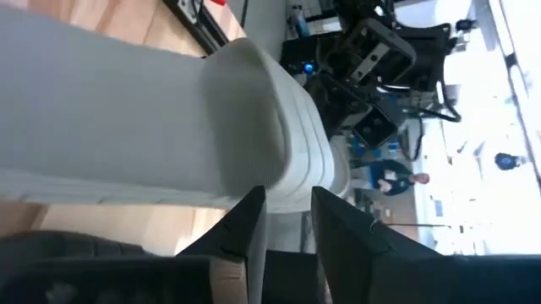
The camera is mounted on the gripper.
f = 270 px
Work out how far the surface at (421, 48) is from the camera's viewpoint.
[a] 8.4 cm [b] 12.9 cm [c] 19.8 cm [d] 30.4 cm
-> d
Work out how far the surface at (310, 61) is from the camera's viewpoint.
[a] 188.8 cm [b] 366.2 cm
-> b
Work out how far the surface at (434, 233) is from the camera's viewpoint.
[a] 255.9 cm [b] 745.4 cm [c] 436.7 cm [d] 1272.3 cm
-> c
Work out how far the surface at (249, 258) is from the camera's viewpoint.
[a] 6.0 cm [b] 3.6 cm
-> a
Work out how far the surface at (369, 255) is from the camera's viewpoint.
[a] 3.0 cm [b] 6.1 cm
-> b
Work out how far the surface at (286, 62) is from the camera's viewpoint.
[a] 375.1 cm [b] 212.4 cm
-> a
